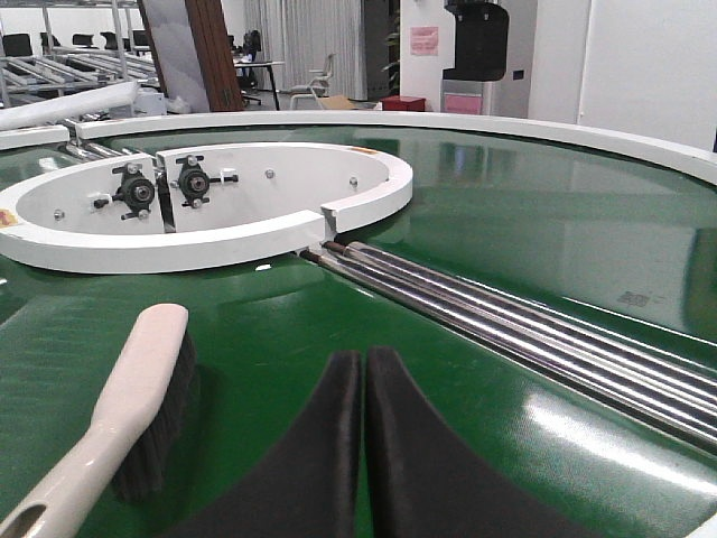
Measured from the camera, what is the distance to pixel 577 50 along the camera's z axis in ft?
11.123

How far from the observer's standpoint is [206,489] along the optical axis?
332 mm

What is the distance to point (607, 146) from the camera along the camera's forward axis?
1.192m

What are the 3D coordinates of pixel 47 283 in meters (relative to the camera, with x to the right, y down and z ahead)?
(-0.342, 0.038, 0.615)

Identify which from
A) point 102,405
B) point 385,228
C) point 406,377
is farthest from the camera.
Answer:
point 385,228

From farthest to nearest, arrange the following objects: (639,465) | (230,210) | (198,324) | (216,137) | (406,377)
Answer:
(216,137) > (230,210) > (198,324) > (639,465) > (406,377)

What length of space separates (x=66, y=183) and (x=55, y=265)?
0.357 meters

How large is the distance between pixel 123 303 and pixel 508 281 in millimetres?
402

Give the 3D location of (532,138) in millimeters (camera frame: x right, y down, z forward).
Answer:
(429, -272, 1373)

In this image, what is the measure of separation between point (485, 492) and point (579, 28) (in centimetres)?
377.1

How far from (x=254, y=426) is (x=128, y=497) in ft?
0.292

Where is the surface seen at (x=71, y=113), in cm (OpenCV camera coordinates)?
(-93.2, -43.8, 181.4)

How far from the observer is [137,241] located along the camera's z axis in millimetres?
624

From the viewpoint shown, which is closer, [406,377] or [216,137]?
[406,377]

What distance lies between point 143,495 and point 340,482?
30.2 cm

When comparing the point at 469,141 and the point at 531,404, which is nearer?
the point at 531,404

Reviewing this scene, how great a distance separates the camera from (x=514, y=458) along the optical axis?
34.8 cm

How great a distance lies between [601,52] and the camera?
10.821ft

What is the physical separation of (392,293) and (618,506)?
30.6 cm

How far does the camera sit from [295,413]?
39.7 cm

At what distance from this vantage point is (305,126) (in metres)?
1.695

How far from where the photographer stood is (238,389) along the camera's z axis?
42.6 centimetres

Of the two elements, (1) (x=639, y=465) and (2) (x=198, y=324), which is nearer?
(1) (x=639, y=465)
